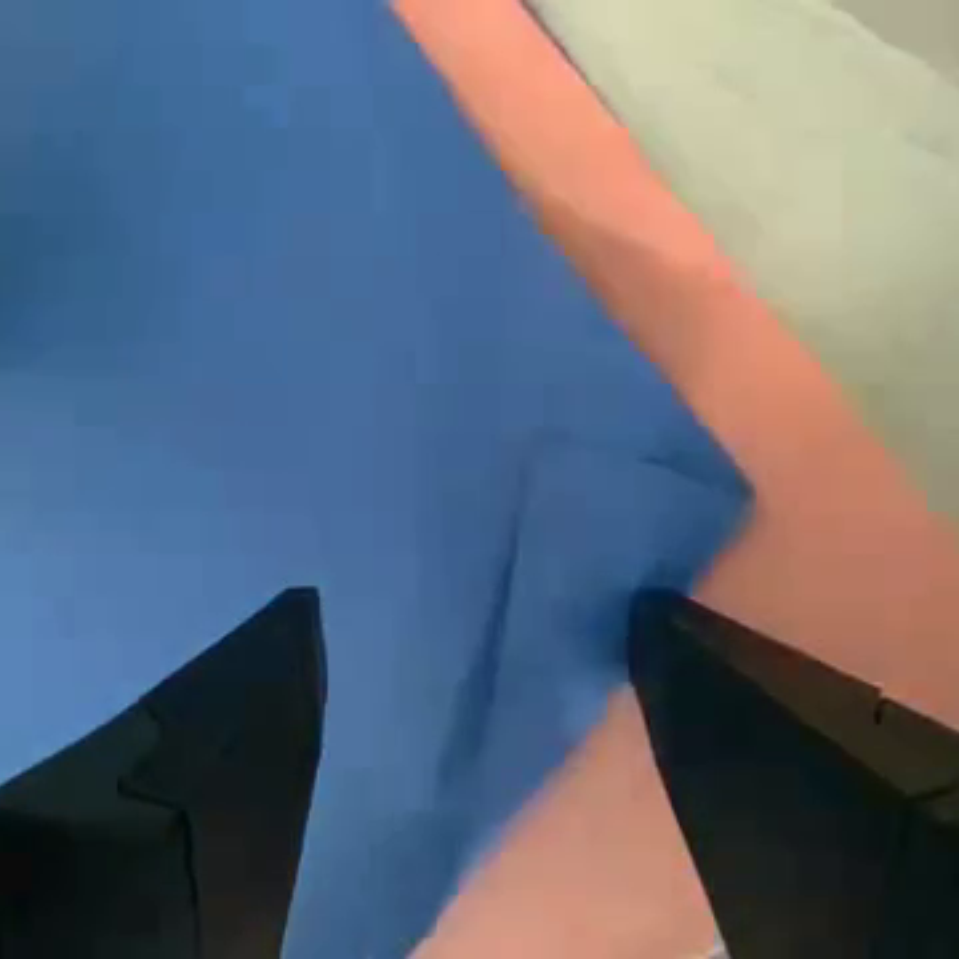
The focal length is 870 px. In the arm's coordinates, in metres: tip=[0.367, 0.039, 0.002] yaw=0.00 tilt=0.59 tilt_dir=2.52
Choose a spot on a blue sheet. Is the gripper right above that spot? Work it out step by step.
Blue sheet: at (294, 382)
Spot straight below the gripper: (526, 621)
Error right in the picture ≈ -0.036 m
Error up in the picture ≈ 0.033 m
Picture right, in the arm's axes = (cos(yaw), sin(yaw)) = (cos(0.00), sin(0.00)) = (1.000, 0.000)
Picture up, in the arm's axes = (-sin(yaw), cos(yaw)) = (0.000, 1.000)
Move = error right * picture right + error up * picture up = -0.036 * (1.000, 0.000) + 0.033 * (0.000, 1.000) = (-0.036, 0.033) m
New position = tip + move = (0.367, 0.039) + (-0.036, 0.033) = (0.331, 0.072) m
Distance to move = sqrt((-0.036)^2 + 0.033^2) = 0.049 m
Lined up (within 0.02 m)? 0.049 >= 0.02, so no
